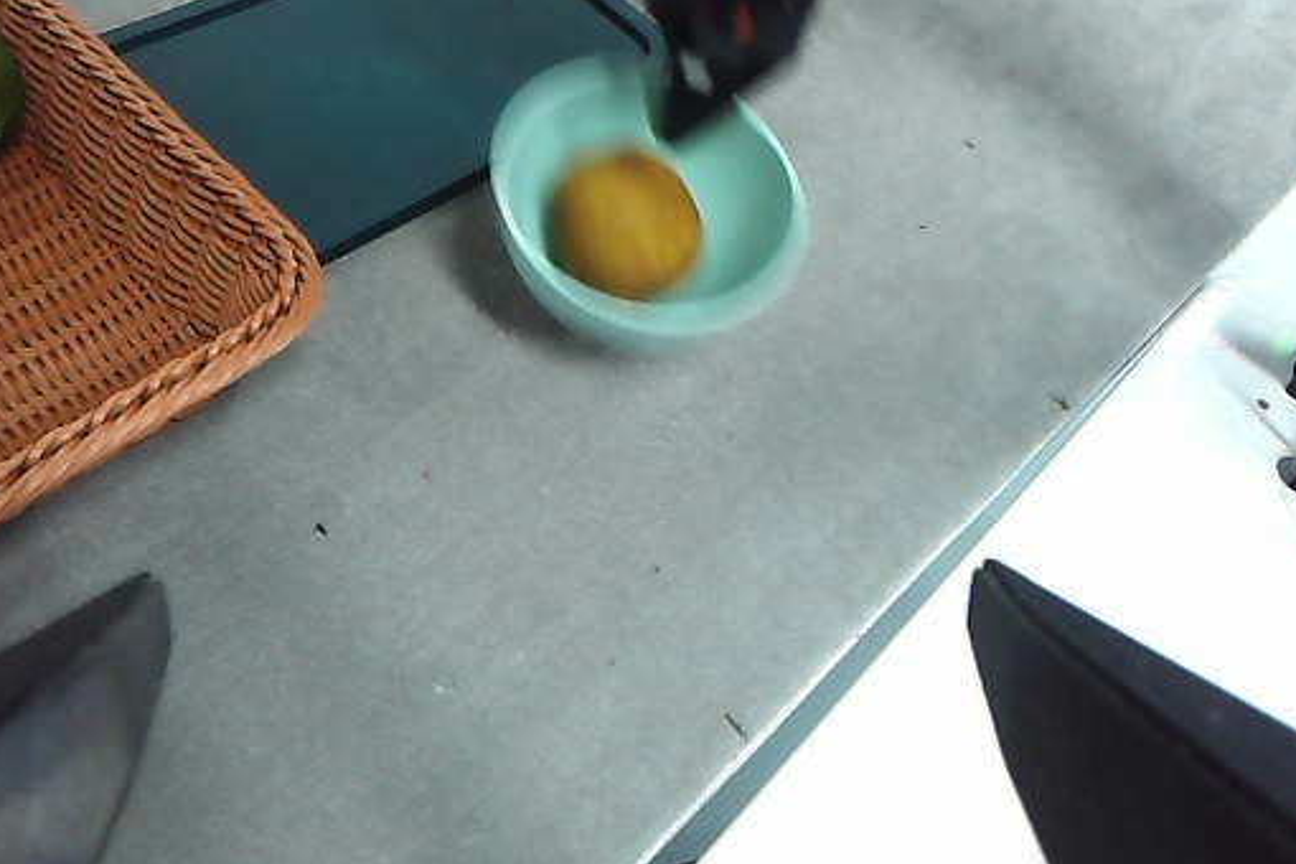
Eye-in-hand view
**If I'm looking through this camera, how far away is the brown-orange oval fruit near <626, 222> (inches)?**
18.0 inches.

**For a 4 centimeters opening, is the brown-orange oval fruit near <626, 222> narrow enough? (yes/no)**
No.

